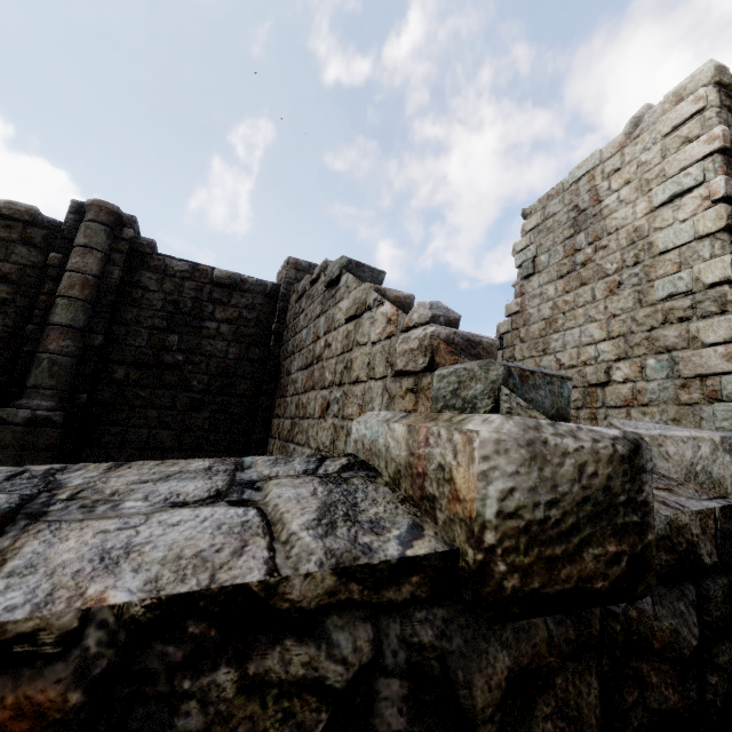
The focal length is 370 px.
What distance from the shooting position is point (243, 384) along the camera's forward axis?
9.65 m

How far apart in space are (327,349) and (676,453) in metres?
4.85

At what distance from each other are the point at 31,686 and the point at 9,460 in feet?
29.7

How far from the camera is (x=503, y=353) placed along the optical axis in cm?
964

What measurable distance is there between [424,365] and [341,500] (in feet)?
8.02

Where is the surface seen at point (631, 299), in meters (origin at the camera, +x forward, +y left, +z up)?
(6.42, -4.67, 1.17)

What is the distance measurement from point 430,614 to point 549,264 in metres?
9.21

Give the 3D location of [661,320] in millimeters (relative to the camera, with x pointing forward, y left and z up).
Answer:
(5879, -4749, 726)

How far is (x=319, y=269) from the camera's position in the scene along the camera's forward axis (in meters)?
7.41

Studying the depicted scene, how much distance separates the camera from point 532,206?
371 inches

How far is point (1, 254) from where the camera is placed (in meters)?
7.91

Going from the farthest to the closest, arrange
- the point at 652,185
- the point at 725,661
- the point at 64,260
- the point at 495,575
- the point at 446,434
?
the point at 64,260 → the point at 652,185 → the point at 725,661 → the point at 446,434 → the point at 495,575

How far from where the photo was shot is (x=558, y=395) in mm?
2818

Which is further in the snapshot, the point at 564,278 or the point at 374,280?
the point at 564,278

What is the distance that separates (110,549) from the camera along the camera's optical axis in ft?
2.22

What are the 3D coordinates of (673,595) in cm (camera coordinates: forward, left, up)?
(114, -96, -71)

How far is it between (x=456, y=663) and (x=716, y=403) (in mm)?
6238

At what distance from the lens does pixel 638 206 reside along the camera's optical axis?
656 centimetres

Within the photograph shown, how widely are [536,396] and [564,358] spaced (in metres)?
5.76

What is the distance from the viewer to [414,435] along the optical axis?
1.07m

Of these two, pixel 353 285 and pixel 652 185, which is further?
pixel 652 185

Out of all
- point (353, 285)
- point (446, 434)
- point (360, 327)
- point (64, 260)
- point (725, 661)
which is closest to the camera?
point (446, 434)

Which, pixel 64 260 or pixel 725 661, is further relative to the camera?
pixel 64 260
